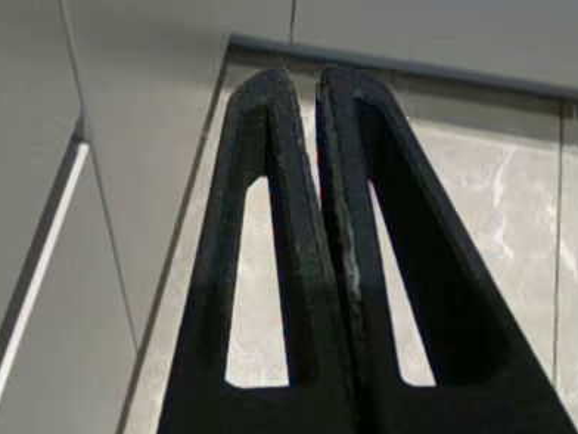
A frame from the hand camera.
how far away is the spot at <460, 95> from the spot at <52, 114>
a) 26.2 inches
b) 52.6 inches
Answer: a
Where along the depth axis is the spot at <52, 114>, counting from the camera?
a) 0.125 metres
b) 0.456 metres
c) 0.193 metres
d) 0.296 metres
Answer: b
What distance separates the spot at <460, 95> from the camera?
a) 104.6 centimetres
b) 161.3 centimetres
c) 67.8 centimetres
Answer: a
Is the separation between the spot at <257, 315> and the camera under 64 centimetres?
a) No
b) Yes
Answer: a
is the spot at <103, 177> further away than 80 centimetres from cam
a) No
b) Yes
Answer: a
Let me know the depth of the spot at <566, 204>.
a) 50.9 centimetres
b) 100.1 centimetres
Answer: b
